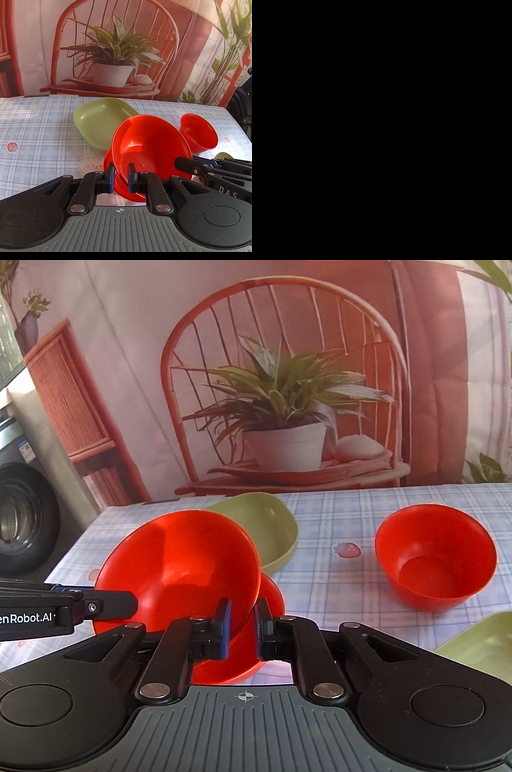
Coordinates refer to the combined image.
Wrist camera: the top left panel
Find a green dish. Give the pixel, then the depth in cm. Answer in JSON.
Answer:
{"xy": [100, 122], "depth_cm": 34.2}

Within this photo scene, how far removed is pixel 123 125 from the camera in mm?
176

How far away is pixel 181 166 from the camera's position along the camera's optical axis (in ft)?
0.589

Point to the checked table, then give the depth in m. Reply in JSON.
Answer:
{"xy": [26, 136], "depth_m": 0.269}

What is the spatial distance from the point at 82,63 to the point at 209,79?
0.559m

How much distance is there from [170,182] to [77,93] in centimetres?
48.4

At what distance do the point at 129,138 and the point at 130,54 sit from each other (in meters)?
0.349

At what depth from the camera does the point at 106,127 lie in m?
0.338

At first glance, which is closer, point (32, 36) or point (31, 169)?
point (31, 169)

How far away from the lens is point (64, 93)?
1.592ft

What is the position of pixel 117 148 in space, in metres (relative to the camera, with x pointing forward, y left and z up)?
(0.171, 0.010, -0.026)

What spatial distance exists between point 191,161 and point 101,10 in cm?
41.8

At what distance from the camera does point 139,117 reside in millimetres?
191

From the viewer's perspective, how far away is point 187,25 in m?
0.376

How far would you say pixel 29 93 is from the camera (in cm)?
43.0

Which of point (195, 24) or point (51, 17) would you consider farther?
point (195, 24)

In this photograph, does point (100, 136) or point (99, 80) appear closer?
point (100, 136)

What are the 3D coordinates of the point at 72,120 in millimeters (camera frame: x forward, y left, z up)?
(331, 129, 13)

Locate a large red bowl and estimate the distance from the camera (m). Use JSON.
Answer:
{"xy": [150, 143], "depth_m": 0.210}

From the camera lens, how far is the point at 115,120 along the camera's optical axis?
359mm
